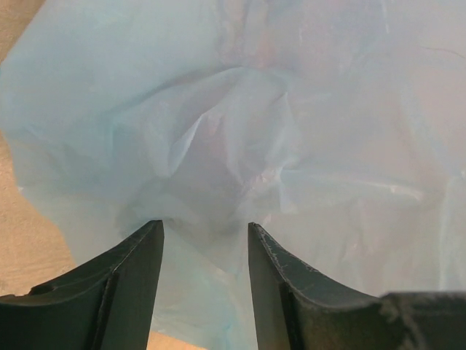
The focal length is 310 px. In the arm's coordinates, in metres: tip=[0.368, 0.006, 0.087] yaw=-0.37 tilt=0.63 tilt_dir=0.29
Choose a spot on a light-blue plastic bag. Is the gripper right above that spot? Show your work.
Light-blue plastic bag: pixel (315, 118)
Spot straight below the gripper: (175, 196)
Offset right in the picture ≈ 0.090 m
Offset up in the picture ≈ 0.036 m
Picture right, in the arm's axes = (cos(yaw), sin(yaw)) = (cos(-0.37), sin(-0.37)) = (0.932, -0.362)
Picture up, in the arm's axes = (-sin(yaw), cos(yaw)) = (0.362, 0.932)
Move = offset right * picture right + offset up * picture up = 0.090 * (0.932, -0.362) + 0.036 * (0.362, 0.932) = (0.097, 0.001) m
Target = tip + move = (0.368, 0.006) + (0.097, 0.001) = (0.465, 0.007) m
Distance to move = sqrt(0.097^2 + 0.001^2) = 0.097 m
Lined up (within 0.02 m)? 0.097 >= 0.02, so no
